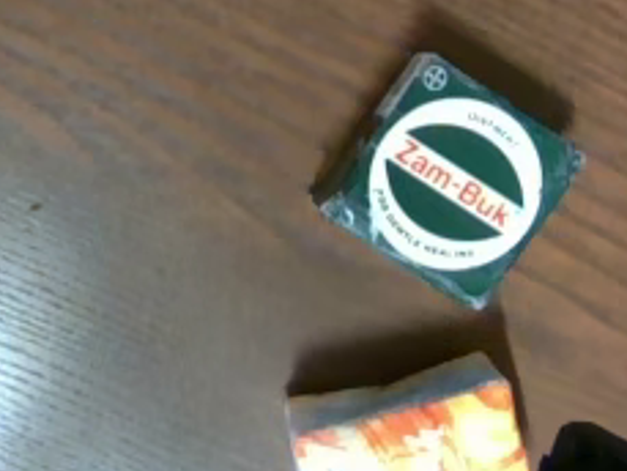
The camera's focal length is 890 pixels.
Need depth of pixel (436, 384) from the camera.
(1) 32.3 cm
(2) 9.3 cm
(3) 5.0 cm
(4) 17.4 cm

(1) 32.3 cm

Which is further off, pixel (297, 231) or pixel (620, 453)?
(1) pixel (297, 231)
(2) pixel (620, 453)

(1) pixel (297, 231)

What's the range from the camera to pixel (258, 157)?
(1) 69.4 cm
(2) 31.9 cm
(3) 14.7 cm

(2) 31.9 cm

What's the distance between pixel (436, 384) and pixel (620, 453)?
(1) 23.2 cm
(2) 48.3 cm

(1) 23.2 cm

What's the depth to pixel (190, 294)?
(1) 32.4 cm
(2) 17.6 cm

(1) 32.4 cm

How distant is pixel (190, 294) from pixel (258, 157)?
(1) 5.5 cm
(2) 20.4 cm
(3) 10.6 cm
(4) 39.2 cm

(1) 5.5 cm

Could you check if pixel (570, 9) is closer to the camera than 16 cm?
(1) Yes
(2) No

(2) No

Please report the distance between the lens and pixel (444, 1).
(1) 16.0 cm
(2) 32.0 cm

(2) 32.0 cm

